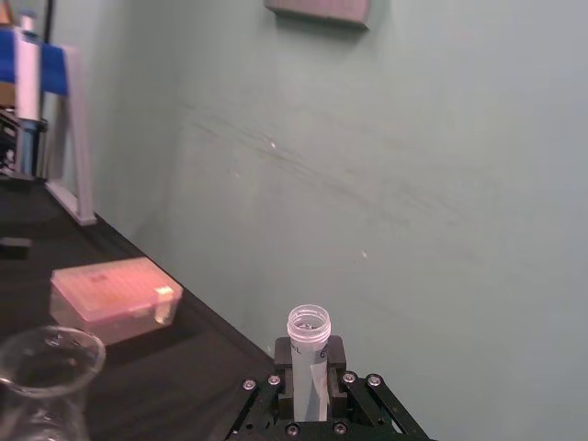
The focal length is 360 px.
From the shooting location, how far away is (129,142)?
1167 millimetres

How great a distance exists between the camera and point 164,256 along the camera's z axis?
44.19 inches

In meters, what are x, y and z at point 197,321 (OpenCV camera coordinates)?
(-0.125, 0.132, 0.476)

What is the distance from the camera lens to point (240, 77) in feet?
2.94

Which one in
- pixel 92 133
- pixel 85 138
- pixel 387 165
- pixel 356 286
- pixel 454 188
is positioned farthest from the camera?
pixel 92 133

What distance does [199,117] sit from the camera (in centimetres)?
98.2

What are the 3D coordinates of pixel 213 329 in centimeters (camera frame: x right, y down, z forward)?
(-10.3, 14.1, 47.1)

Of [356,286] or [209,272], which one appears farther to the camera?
[209,272]

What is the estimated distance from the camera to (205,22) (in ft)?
3.09

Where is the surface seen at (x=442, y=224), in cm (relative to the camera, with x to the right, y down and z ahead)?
(27.7, 0.6, 67.0)

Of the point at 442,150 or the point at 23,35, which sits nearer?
the point at 23,35

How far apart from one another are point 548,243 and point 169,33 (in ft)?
3.44

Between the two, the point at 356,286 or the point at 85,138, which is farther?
the point at 356,286

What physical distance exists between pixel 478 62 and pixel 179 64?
30.05 inches

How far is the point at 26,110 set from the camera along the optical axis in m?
0.49

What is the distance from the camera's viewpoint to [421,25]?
2.172 feet

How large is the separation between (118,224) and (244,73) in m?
0.71

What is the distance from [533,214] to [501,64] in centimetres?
25.5

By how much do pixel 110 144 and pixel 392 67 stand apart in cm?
97.3

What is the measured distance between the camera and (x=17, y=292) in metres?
0.42

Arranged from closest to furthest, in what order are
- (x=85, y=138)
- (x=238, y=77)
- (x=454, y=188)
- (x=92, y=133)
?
(x=85, y=138)
(x=454, y=188)
(x=238, y=77)
(x=92, y=133)

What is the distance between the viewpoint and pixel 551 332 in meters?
0.59

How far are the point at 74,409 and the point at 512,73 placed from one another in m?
0.71
